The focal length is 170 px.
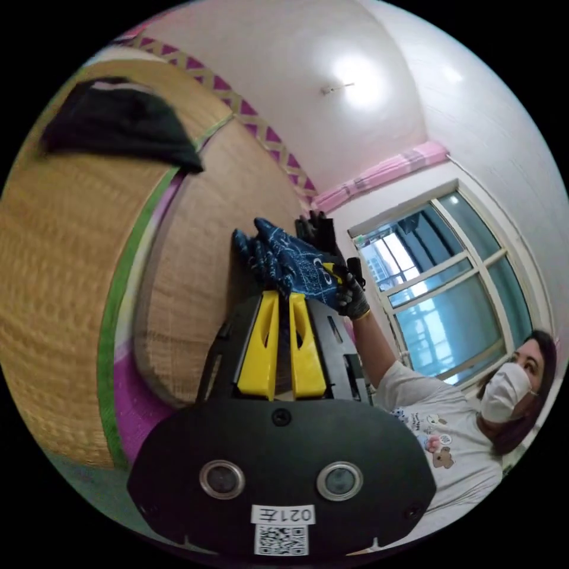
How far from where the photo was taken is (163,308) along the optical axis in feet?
0.599

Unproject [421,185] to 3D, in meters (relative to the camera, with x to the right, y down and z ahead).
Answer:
(1.547, -1.200, 1.307)

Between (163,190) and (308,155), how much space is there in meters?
1.868

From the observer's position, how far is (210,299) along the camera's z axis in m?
0.259

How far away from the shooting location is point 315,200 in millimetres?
1903

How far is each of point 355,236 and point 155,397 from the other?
1.985 metres

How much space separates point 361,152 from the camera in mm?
1423

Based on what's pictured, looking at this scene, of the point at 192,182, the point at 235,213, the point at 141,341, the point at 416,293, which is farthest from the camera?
the point at 416,293

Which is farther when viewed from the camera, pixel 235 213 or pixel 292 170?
pixel 292 170

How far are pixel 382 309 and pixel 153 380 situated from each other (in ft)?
5.264

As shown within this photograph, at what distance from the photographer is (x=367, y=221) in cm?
162.9

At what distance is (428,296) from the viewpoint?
122.9 centimetres

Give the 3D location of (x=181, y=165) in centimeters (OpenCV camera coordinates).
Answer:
(-23.3, -27.3, 25.8)

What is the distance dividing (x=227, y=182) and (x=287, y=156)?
1.516 meters

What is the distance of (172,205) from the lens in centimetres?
24.0

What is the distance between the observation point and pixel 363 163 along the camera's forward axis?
5.094 ft

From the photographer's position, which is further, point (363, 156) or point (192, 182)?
point (363, 156)

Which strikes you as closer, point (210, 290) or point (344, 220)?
point (210, 290)

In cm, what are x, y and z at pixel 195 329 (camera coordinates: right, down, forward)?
(-13.4, 5.8, 21.5)

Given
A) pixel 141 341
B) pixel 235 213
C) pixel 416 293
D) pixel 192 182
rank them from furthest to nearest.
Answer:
pixel 416 293
pixel 235 213
pixel 192 182
pixel 141 341

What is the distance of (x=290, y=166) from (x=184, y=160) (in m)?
1.750

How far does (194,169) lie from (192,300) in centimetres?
31.8

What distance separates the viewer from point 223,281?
300mm
